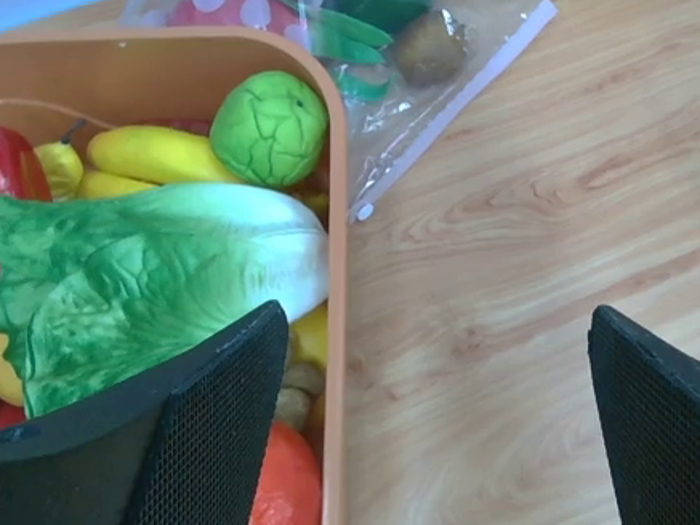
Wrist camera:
the wrinkled green ball at 268,132 L-R distance from jaws (cm):
left: 10
TCP approach distance the wrinkled green ball at 268,132 (cm):
19
